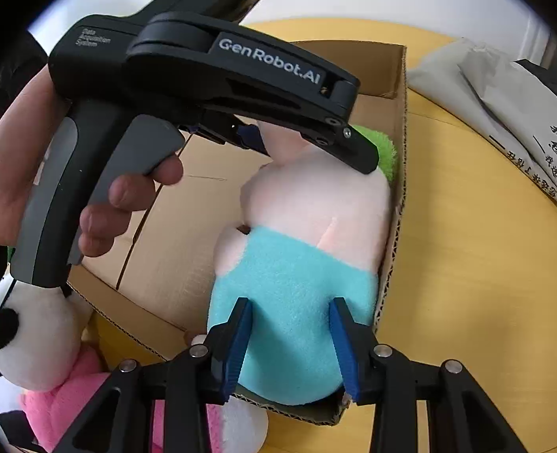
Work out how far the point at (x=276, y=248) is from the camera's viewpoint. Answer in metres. 0.120 metres.
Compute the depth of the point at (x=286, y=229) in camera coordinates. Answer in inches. 4.9 inches.
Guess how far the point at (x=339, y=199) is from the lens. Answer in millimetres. 122 millimetres.
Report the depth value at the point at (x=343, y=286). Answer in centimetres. 11.5 centimetres.
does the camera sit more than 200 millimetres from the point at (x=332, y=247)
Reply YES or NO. NO.
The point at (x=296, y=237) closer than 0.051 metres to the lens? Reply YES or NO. NO.
